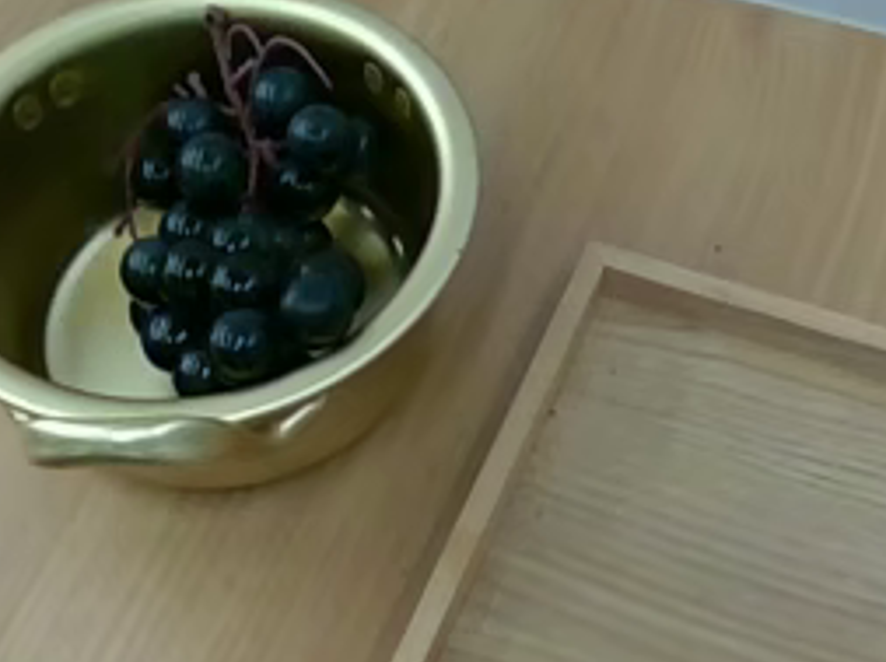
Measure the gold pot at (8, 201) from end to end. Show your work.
Physical size ≈ 15.8 cm
Opposite edges: (22, 43), (383, 404)
Size in pixels = √((383 - 22)² + (404 - 43)²) = 511 px
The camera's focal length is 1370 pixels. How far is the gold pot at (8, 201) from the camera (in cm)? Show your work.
Depth = focal length · physical size / size in pixels = 1370 · 15.8 / 511 = 42.4 cm
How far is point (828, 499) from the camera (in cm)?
40.0
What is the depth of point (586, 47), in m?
0.504
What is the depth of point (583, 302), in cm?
41.8
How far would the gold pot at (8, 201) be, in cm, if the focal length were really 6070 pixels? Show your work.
Depth = focal length · physical size / size in pixels = 6070 · 15.8 / 511 = 187.7 cm
